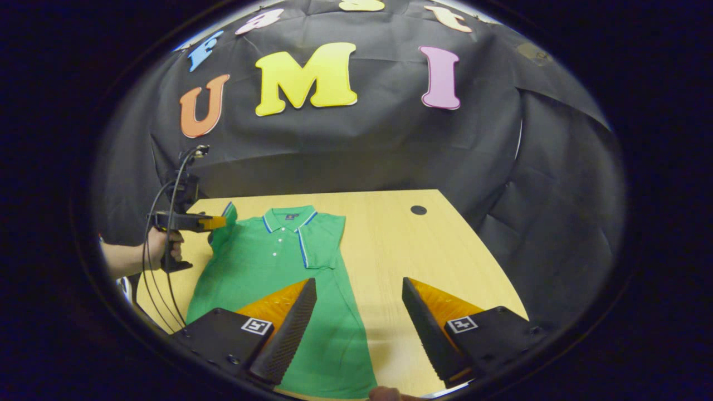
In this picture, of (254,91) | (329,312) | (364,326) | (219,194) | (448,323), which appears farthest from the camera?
(219,194)

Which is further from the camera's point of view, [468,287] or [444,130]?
[444,130]

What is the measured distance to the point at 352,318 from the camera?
0.254m

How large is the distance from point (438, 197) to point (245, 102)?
2.661 feet

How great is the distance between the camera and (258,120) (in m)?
0.472

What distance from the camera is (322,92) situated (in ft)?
1.445

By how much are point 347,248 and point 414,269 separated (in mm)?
167

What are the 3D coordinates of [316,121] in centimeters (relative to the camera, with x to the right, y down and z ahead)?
(-13.1, -29.9, 49.6)

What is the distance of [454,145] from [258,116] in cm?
70.1

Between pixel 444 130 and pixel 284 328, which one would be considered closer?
pixel 284 328

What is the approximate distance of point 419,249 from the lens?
40.5 centimetres

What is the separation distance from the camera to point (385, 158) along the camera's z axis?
0.587 m

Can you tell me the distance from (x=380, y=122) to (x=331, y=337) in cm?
63.0

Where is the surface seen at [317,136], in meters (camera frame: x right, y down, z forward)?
(-0.129, -0.252, 0.524)

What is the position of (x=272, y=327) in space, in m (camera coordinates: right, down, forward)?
(-0.045, 0.073, 0.065)

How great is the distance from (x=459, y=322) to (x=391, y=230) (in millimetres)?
411

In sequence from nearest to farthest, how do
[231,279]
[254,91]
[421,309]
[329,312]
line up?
[421,309] < [329,312] < [231,279] < [254,91]

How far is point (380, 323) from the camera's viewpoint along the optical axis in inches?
9.60

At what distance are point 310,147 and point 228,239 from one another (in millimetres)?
419

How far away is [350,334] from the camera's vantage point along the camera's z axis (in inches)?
8.86

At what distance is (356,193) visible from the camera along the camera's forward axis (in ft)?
2.156

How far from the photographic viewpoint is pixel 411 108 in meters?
0.475

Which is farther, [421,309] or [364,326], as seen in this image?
[364,326]
